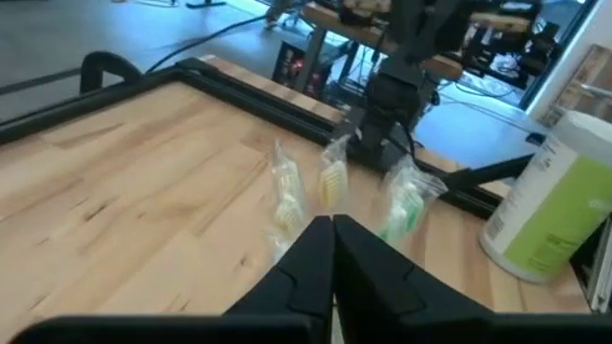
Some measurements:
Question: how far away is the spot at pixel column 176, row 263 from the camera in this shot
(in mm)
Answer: It's roughly 386 mm from the lens.

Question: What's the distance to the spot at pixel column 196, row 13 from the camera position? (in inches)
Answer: The depth is 172.1 in.

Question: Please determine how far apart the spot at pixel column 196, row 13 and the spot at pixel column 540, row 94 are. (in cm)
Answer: 388.3 cm or so.

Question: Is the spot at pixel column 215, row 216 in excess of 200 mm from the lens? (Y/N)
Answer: Y

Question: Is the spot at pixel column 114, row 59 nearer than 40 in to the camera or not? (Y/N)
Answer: Y

